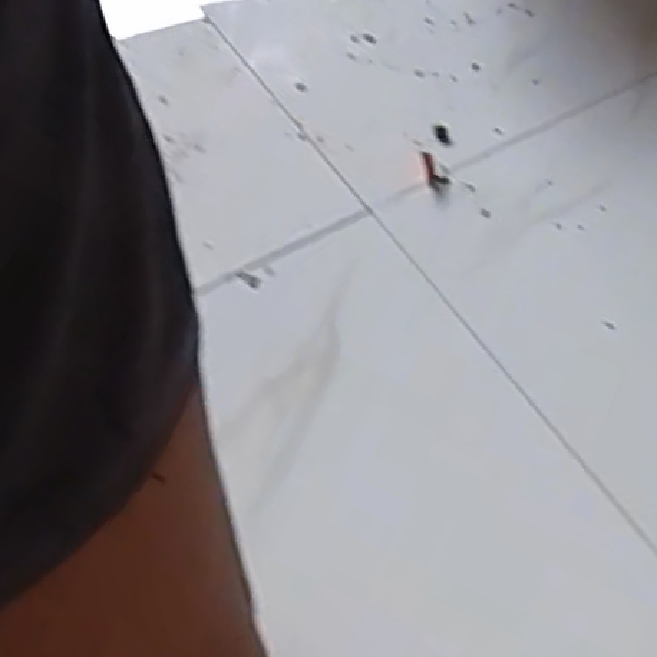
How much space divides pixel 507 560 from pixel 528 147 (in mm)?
303

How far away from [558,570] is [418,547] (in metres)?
0.072

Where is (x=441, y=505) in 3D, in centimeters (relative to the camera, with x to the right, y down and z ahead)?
(6.1, 9.3, 50.5)

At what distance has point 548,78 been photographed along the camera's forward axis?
694mm

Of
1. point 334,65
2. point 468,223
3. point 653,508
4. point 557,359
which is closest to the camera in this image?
point 653,508

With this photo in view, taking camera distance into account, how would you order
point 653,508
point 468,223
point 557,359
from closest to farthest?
1. point 653,508
2. point 557,359
3. point 468,223

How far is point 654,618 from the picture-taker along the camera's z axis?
45.6 cm

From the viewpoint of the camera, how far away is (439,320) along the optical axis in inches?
22.60

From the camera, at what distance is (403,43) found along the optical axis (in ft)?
2.412

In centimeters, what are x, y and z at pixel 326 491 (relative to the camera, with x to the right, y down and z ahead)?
(0.0, 8.5, 51.3)

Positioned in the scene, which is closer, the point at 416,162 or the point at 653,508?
the point at 653,508

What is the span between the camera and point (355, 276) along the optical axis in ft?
1.961

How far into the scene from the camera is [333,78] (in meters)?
0.720

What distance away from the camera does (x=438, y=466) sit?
519 millimetres

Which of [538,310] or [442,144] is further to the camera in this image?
[442,144]

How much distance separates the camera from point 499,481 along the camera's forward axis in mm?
510

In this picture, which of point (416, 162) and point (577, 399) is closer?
point (577, 399)

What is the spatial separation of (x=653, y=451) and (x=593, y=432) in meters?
0.034

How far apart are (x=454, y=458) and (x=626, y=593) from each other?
113 mm

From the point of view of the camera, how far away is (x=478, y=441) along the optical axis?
1.723 feet

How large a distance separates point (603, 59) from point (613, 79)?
2.6 cm

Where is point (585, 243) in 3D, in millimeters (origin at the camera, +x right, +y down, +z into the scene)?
(171, -56, 600)

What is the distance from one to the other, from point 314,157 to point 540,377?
0.785 feet
